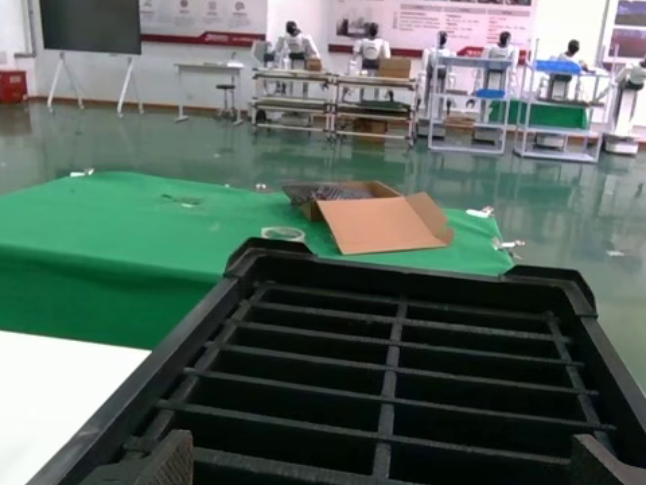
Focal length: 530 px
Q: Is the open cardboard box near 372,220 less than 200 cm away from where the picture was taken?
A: yes
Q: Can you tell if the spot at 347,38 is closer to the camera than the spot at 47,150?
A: no
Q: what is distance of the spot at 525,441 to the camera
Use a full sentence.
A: The spot at 525,441 has a depth from the camera of 33 cm.
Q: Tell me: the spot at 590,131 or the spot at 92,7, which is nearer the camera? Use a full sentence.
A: Checking the spot at 590,131 against the spot at 92,7, the one with less depth is the spot at 590,131.
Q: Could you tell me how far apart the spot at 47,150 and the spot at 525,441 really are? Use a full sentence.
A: The real-world distance between the spot at 47,150 and the spot at 525,441 is approximately 561 cm.
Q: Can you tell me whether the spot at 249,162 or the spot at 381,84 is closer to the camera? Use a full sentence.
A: Checking the spot at 249,162 against the spot at 381,84, the one with less depth is the spot at 249,162.
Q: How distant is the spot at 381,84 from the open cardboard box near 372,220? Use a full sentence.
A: The estimated distance from the spot at 381,84 to the open cardboard box near 372,220 is 551 cm.
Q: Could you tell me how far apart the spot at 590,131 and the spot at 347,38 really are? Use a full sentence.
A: The spot at 590,131 and the spot at 347,38 are 316 cm apart.
